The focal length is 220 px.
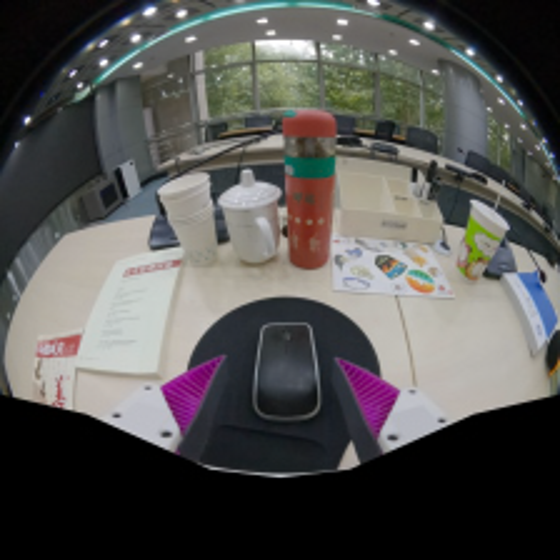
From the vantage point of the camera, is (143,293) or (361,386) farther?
(143,293)

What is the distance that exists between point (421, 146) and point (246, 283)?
10.045 ft

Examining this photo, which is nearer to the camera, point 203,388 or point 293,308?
point 203,388

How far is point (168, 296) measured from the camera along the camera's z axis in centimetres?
29.3

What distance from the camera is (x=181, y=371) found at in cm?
21.8

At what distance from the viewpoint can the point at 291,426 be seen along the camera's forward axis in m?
0.168

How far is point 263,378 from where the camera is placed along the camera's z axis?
0.192m

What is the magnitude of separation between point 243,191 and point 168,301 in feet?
0.619

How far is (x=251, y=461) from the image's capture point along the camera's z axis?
5.42 inches

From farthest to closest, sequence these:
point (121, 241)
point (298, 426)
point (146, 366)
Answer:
point (121, 241) → point (146, 366) → point (298, 426)

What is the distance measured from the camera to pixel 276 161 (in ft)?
4.269

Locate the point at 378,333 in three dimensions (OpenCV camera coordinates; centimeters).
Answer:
(12.0, 6.6, 24.2)

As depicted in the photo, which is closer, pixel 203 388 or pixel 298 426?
pixel 203 388

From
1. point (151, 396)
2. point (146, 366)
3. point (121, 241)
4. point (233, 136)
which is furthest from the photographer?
point (233, 136)

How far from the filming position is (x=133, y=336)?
0.787ft

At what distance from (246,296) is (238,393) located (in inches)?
5.46

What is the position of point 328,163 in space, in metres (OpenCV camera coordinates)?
(0.057, -0.137, 0.229)

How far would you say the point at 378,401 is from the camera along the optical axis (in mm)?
95

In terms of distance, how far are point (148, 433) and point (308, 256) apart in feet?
0.948

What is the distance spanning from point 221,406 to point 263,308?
0.436ft

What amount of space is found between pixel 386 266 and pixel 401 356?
16.1cm

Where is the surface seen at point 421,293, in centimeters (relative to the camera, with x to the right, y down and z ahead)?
(21.2, 2.2, 28.0)

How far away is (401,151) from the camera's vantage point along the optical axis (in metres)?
1.303
